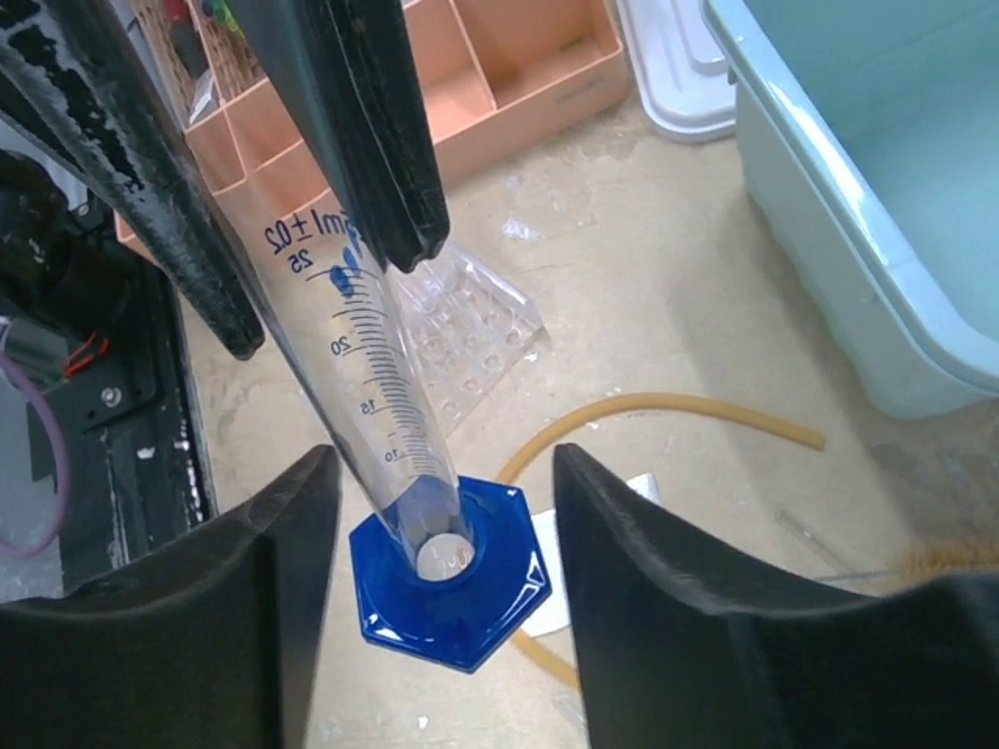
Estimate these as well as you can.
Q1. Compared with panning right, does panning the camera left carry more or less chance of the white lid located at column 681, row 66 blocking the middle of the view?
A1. less

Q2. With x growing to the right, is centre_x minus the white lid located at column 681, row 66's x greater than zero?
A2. no

